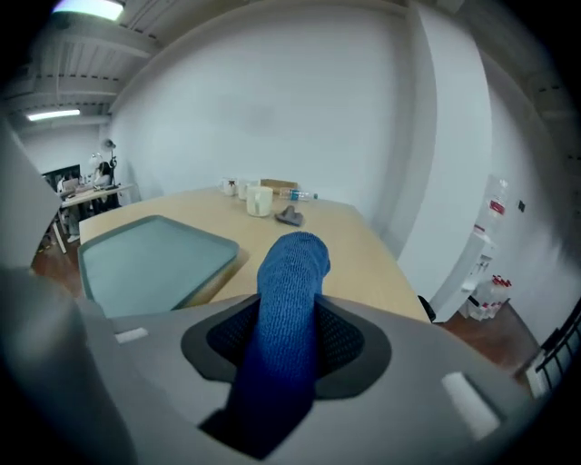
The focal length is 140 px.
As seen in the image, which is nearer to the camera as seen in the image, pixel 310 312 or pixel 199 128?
pixel 310 312

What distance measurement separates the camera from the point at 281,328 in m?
0.07

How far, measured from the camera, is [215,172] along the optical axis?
3.508ft

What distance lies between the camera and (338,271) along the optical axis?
22.8 centimetres

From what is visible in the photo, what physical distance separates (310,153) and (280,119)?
0.32 m

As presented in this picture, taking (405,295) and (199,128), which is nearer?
(405,295)

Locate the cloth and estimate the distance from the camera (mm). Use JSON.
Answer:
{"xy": [292, 273], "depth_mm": 98}

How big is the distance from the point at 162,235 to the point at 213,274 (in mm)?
196

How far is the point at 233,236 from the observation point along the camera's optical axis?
29.5cm

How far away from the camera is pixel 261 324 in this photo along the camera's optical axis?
2.75 inches

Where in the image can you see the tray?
[145,260]

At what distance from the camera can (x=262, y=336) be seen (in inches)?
2.53

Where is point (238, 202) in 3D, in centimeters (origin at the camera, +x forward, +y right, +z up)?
(55.2, -21.3, 10.4)

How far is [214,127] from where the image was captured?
92.5 cm

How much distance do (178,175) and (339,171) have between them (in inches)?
63.76

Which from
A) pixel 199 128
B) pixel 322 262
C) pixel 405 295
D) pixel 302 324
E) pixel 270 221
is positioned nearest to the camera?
pixel 302 324

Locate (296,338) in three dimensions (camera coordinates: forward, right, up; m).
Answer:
(0.063, 0.004, -0.061)

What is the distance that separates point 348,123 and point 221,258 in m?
0.96

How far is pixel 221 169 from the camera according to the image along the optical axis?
104.3 centimetres
